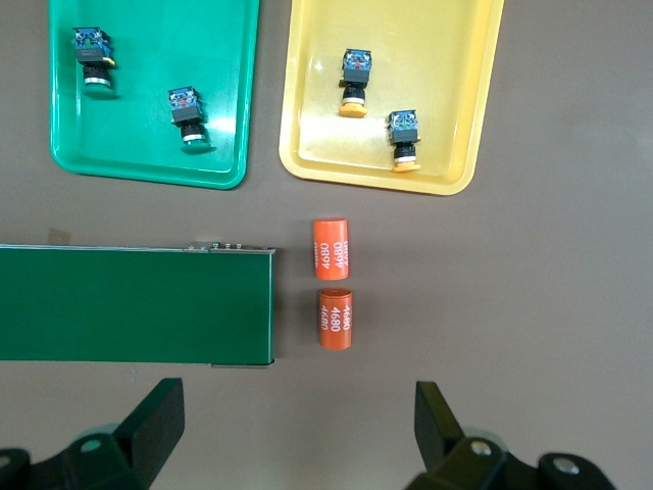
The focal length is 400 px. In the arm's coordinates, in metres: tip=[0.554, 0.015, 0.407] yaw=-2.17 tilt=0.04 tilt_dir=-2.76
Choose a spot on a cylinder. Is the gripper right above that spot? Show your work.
Cylinder: at (337, 313)
Where the gripper would land: (308, 248)
Offset right in the image ≈ 0.038 m
Offset up in the image ≈ -0.086 m
Image right, in the arm's axes = (cos(yaw), sin(yaw)) = (cos(-2.17), sin(-2.17)) = (-0.564, -0.826)
Image up, in the arm's axes = (-sin(yaw), cos(yaw)) = (0.826, -0.564)
Move = offset right × image right + offset up × image up = 0.038 × (-0.564, -0.826) + (-0.086) × (0.826, -0.564) = (-0.092, 0.017) m
Goal = tip + move = (0.554, 0.015) + (-0.092, 0.017) = (0.462, 0.032) m
Length of the move = √((-0.092)² + 0.017²) = 0.094 m
Lined up (within 0.02 m)? 0.094 ≥ 0.02, so no
